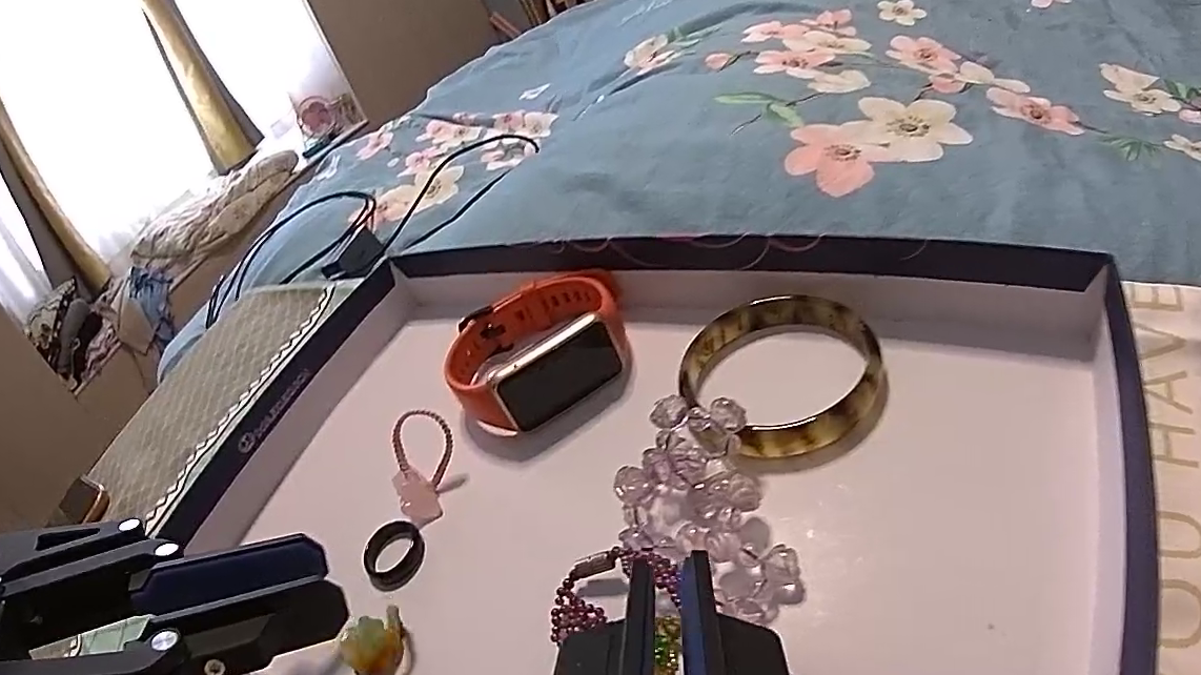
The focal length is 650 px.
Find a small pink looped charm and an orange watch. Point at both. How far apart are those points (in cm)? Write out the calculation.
Small pink looped charm: pixel (419, 499), depth ≈ 20.4 cm
Orange watch: pixel (511, 386), depth ≈ 20.0 cm
Offset in the image plane ≈ 5.0 cm
Depth offset = 20.4 - 20.0 = 0.4 cm
Distance = √(offset in the image plane² + depth offset²) = √(5.0² + 0.4²) = 5.0 cm
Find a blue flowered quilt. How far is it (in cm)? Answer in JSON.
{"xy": [979, 58], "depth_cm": 53.8}
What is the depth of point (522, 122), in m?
0.840
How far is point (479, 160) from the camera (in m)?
0.778
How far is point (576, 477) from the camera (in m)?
0.195
